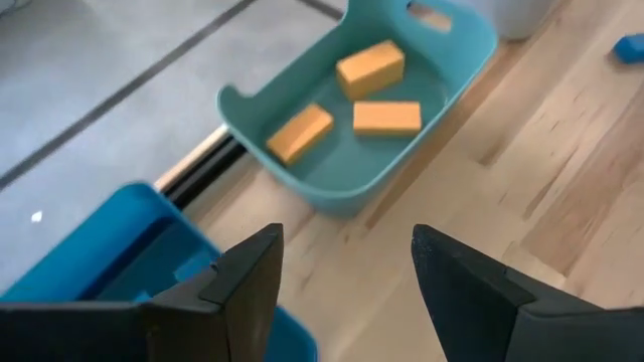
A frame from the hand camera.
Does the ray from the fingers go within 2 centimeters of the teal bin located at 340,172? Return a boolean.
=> false
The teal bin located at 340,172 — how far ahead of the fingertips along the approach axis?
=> around 18.4 centimeters
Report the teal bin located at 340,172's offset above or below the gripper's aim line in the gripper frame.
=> down: 3.5 centimeters
